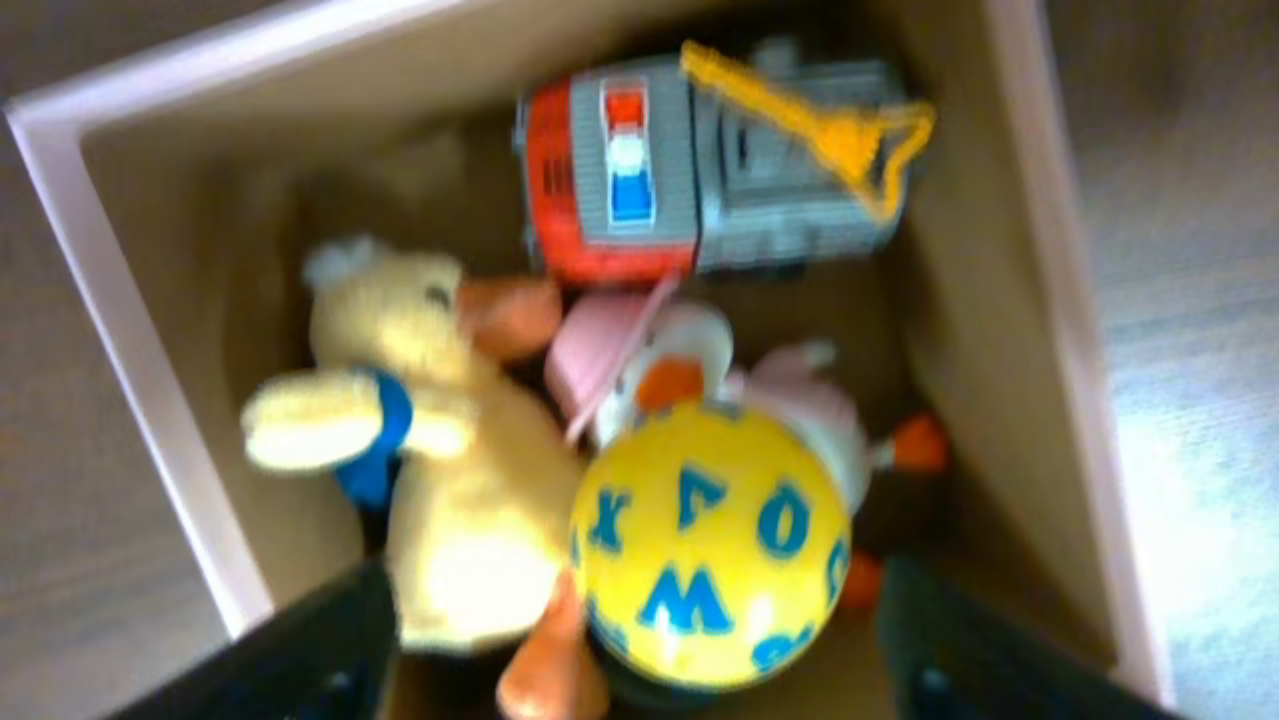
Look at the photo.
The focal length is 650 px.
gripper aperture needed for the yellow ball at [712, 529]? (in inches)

about 2.4 inches

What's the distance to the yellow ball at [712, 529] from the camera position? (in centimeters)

about 13.1 centimeters

